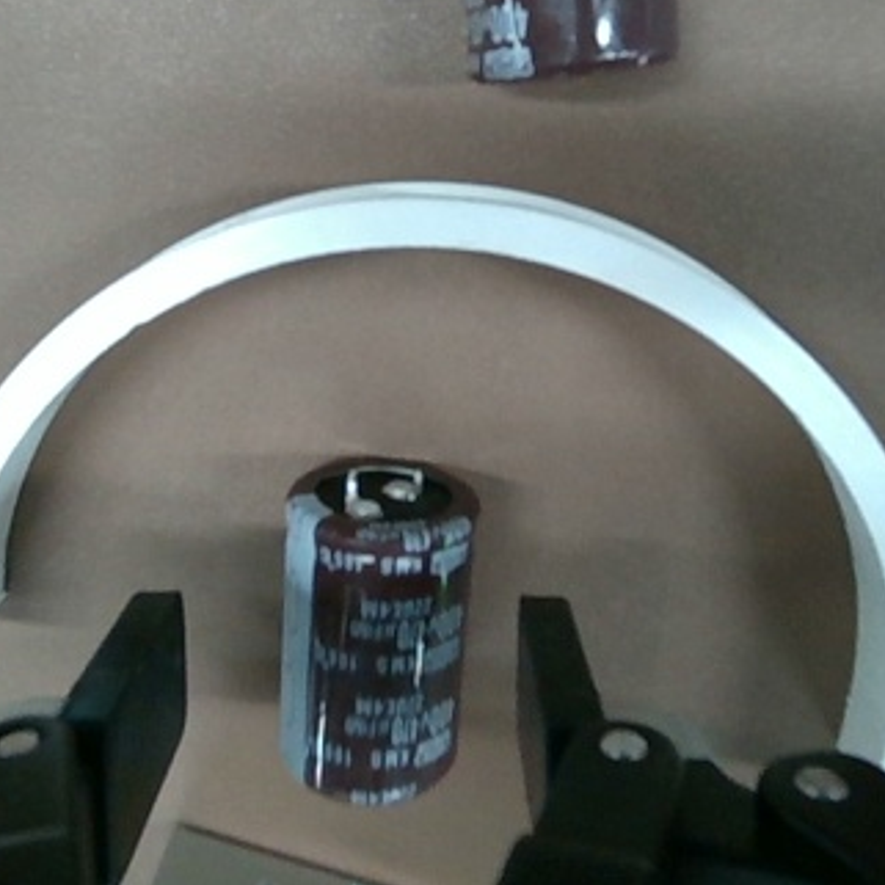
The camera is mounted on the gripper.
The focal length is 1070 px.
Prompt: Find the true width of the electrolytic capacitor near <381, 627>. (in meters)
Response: About 0.028 m.

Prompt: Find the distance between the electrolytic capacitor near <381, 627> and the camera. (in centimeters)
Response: That's 15.9 cm.

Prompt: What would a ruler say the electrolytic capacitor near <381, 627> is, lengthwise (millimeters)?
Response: Looks like 53 mm.

